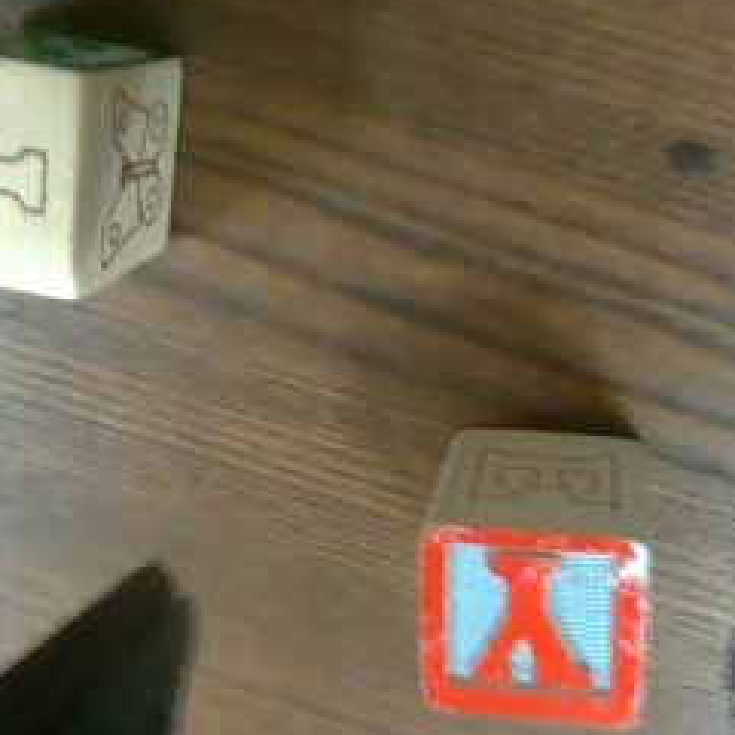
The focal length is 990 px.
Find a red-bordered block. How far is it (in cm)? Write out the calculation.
Position in the image: (535, 596)
Edge pixels: (421, 616), (643, 635)
Apparent span = √((643 − 421)² + (635 − 616)²) = 223 px
Real span ≈ 2.9 cm
Distance = focal length × real span ÷ apparent span = 990 × 2.9 ÷ 223 = 12.9 cm
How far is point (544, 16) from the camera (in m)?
0.141
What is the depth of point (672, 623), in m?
0.163
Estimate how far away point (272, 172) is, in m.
0.153
